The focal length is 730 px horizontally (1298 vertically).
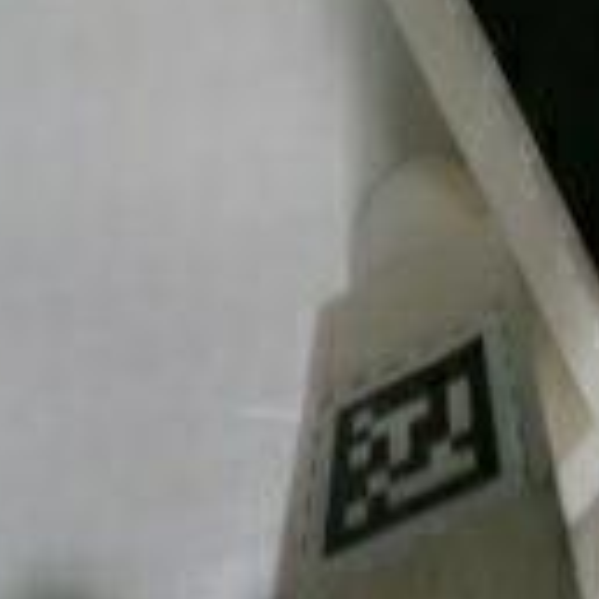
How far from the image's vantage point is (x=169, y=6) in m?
0.143

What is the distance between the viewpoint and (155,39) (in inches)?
5.68

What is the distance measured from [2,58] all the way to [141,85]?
0.026m

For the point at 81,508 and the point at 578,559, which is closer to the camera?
the point at 578,559

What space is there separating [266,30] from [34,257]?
0.056 meters

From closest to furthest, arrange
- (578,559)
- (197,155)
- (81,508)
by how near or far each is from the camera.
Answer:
1. (578,559)
2. (197,155)
3. (81,508)

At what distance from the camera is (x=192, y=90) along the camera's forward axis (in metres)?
0.145

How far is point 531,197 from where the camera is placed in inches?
4.80

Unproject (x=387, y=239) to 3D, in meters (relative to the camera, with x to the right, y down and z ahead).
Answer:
(0.017, -0.006, 0.137)

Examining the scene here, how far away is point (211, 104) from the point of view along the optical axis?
0.145 meters

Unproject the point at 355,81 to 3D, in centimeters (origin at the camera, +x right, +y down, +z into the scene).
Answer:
(1.1, -2.3, 14.0)

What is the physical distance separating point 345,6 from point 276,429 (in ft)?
0.171

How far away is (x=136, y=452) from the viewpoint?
0.164 metres

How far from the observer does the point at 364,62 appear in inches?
5.47

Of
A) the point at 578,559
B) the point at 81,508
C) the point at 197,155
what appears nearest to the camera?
the point at 578,559

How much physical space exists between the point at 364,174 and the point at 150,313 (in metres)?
0.048

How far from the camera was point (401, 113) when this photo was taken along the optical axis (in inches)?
5.50

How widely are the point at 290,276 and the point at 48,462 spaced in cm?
6.0

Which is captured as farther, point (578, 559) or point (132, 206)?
point (132, 206)

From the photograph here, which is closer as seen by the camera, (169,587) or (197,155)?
(197,155)

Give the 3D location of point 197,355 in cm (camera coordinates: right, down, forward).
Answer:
(-2.1, 0.7, 15.7)

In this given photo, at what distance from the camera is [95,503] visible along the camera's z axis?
16.8cm
